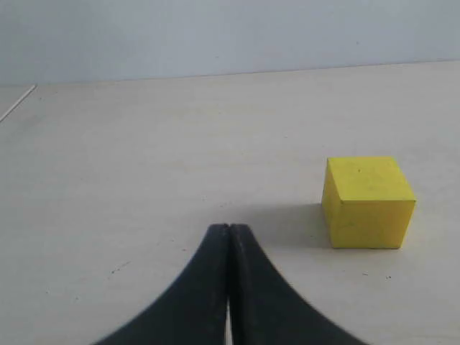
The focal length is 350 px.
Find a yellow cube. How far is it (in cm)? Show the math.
Position in the image: (368, 203)
Endpoints: (368, 248), (369, 156)
Apparent span = sqrt((369 - 368)**2 + (248 - 156)**2) = 92 px
Real span ~ 8.2 cm
Distance = focal length * real span / apparent span = 350 * 8.2 / 92 = 31.2 cm
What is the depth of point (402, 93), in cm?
55.4
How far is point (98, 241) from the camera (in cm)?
35.1
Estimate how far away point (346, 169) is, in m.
0.317
